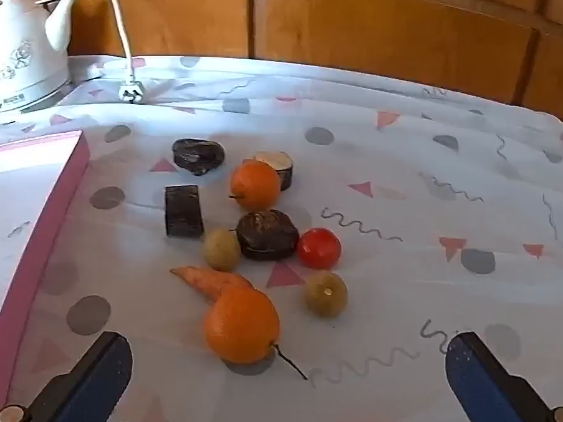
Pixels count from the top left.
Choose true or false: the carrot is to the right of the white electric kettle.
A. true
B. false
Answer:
A
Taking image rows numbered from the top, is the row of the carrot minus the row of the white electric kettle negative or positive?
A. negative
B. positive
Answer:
B
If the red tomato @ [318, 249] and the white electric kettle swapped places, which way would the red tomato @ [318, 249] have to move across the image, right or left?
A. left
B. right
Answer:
A
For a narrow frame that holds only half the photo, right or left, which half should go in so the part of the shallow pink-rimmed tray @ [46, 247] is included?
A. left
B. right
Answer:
A
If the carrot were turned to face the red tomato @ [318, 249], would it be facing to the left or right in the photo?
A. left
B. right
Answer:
B
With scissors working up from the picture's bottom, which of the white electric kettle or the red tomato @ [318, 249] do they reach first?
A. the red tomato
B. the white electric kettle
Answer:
A
